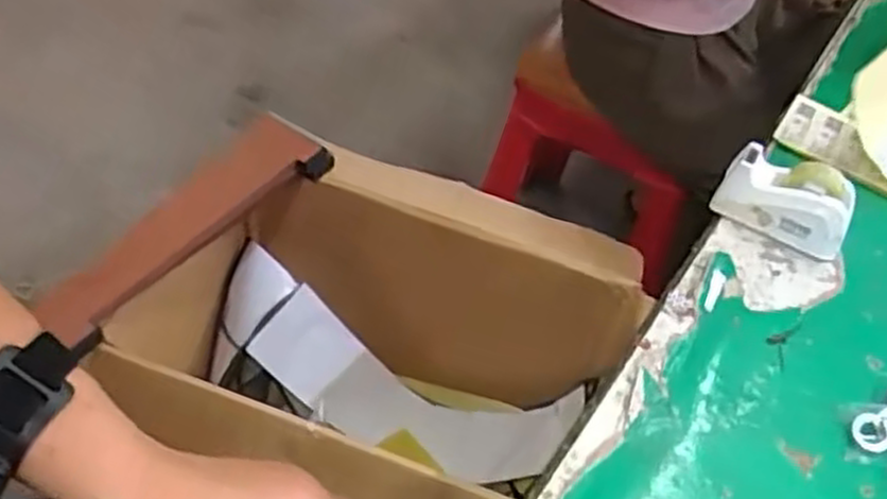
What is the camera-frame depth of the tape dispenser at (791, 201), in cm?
74.6
